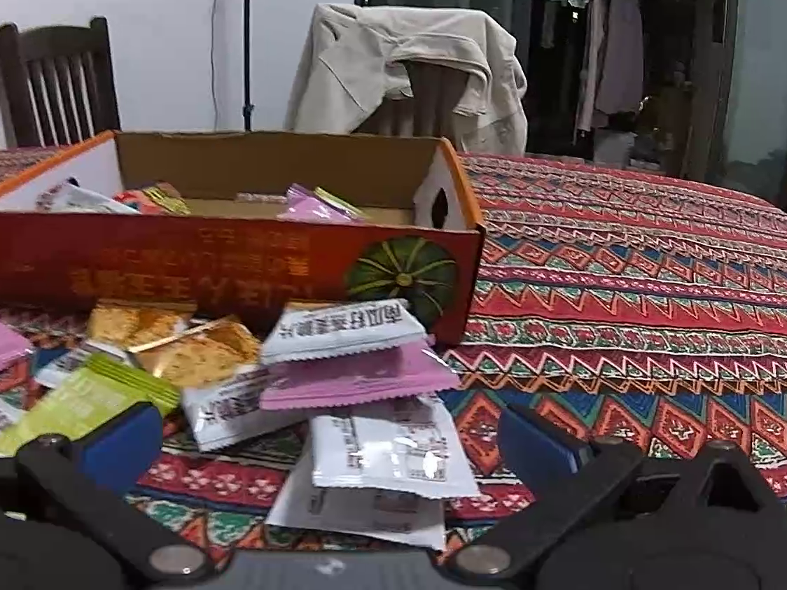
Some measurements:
in the image, relative to the cardboard box @ [227, 257], is the pink snack packet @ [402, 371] left or right?
Answer:
Right
Compared with the pink snack packet, is the cardboard box @ [227, 257] down or up in the picture?
Answer:
Up
